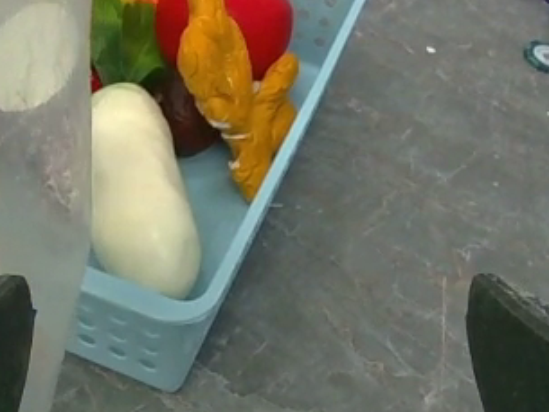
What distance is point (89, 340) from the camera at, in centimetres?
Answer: 34.1
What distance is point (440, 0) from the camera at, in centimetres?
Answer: 63.0
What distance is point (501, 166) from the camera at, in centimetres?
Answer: 50.7
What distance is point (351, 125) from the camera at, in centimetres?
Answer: 50.8
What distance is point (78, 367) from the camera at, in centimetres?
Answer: 35.8
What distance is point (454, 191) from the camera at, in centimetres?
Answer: 48.3
